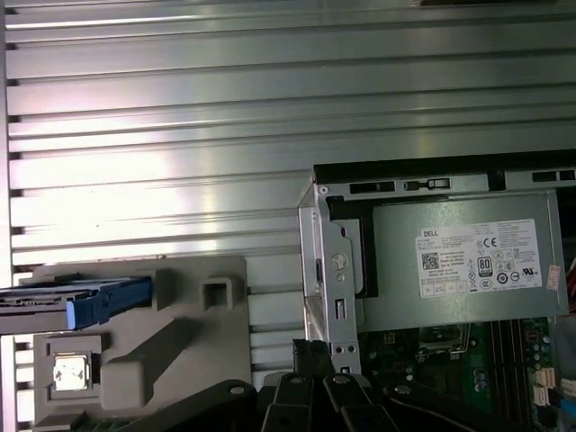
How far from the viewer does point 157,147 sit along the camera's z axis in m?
0.378

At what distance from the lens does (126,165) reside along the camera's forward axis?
0.376 m

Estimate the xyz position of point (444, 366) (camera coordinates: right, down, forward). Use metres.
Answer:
(0.156, 0.146, 0.352)

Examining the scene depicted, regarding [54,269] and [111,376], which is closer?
[111,376]

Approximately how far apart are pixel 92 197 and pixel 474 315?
1.203 ft

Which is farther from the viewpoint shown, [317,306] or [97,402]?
[97,402]

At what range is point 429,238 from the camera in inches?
8.61

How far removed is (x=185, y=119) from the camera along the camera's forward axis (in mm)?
380

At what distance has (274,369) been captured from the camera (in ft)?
1.204

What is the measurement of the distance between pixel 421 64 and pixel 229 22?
217mm

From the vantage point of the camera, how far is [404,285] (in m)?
0.217

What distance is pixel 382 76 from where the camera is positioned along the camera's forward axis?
38.8 cm

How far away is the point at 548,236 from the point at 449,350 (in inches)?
6.93

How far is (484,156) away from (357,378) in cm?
16.2

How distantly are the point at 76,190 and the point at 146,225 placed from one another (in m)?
0.084

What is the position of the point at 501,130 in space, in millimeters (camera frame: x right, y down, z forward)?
(236, -100, 389)

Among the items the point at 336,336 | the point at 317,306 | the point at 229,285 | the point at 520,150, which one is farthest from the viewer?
the point at 520,150

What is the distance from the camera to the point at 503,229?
220 millimetres

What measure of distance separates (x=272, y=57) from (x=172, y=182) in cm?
17.3

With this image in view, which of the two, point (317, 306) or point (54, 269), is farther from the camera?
point (54, 269)

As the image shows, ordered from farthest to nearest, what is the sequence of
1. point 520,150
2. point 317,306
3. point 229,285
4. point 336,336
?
1. point 520,150
2. point 229,285
3. point 317,306
4. point 336,336

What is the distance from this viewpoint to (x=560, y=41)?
0.395m

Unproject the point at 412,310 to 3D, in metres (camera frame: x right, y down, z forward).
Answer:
(0.076, 0.055, 0.216)
